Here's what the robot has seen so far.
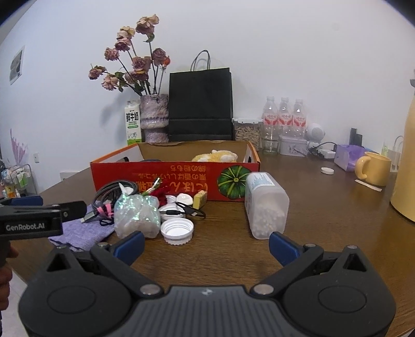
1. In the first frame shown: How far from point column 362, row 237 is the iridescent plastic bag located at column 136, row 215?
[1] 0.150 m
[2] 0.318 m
[2]
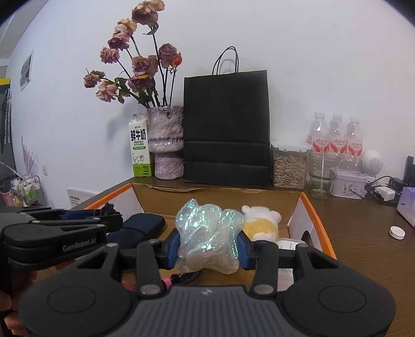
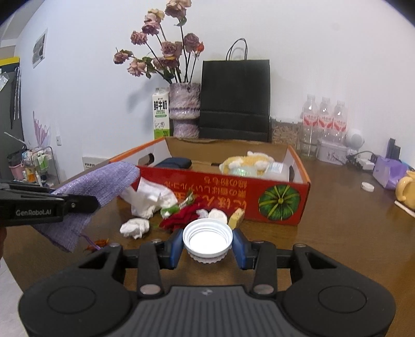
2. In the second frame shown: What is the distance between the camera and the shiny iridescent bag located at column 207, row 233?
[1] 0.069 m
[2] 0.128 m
[2]
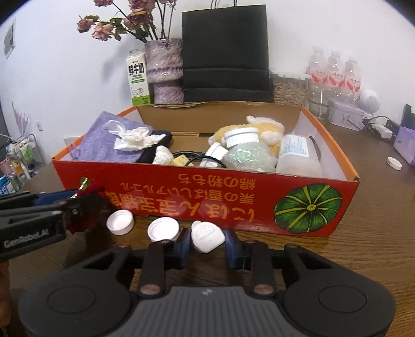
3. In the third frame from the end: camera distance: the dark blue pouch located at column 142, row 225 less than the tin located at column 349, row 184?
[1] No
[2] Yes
[2]
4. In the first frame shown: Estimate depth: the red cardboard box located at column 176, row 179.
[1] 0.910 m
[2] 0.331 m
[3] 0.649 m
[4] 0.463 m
[2]
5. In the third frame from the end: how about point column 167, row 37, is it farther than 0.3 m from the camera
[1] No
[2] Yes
[2]
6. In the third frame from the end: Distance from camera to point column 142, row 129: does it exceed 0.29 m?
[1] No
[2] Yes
[2]
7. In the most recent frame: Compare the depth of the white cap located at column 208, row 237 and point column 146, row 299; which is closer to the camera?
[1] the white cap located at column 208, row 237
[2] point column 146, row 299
[2]
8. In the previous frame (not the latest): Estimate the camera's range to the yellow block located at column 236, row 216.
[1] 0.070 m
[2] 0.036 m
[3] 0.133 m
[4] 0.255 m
[4]
